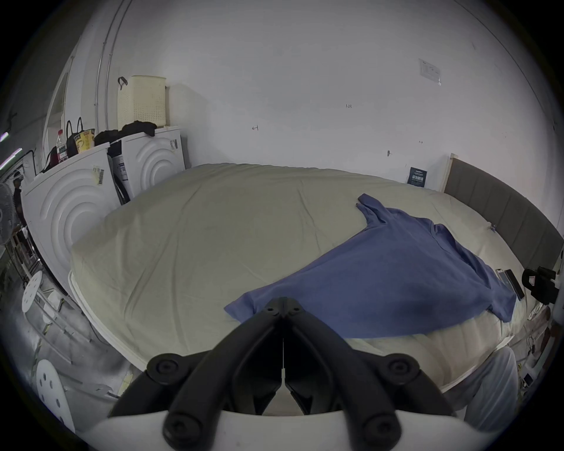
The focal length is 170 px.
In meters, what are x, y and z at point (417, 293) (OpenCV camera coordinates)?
(0.271, 0.135, 0.244)

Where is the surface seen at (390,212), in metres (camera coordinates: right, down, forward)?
(0.381, -0.047, 0.507)

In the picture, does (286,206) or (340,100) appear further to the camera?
(340,100)

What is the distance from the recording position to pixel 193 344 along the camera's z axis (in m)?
0.184

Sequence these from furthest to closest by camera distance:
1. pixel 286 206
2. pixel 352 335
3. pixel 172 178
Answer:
pixel 172 178 > pixel 286 206 > pixel 352 335

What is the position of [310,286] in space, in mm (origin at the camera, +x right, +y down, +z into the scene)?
(51, 109, 286)

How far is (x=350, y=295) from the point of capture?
265 mm

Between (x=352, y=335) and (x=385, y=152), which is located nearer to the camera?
(x=352, y=335)

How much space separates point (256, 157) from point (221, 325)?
1180 mm

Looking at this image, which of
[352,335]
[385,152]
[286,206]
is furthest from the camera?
[385,152]

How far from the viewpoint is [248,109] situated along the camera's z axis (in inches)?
39.08

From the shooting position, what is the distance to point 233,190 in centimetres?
66.8

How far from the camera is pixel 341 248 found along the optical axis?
14.52 inches

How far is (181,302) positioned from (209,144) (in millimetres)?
1295

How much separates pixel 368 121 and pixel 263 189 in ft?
2.982

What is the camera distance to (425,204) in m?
0.639

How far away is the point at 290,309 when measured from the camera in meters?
0.092

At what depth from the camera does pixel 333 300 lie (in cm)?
26.1

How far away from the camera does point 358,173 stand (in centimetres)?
111.6

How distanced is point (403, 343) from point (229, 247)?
1.322 feet

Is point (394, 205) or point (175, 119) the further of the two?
point (175, 119)

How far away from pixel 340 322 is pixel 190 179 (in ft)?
3.077

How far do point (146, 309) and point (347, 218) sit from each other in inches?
21.96
